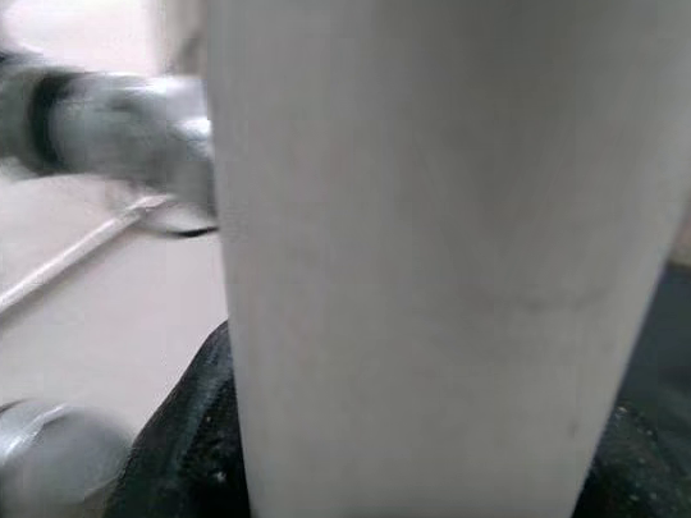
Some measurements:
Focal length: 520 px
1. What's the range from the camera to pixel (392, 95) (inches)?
2
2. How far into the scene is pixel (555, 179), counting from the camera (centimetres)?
5
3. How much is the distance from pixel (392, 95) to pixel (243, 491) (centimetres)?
5
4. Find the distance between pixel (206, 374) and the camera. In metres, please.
0.07
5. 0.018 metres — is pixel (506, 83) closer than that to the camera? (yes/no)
no
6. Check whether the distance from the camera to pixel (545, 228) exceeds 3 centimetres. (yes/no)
yes
